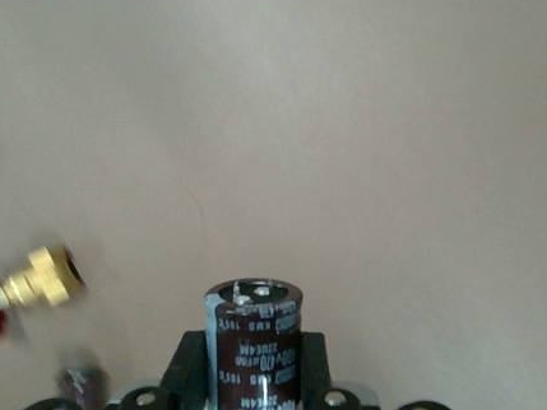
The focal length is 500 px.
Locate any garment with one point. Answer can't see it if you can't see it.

can't see it

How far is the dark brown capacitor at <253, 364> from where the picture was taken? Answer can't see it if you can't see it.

14.0 cm

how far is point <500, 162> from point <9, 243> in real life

35.6 cm

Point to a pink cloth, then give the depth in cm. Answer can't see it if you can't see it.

can't see it

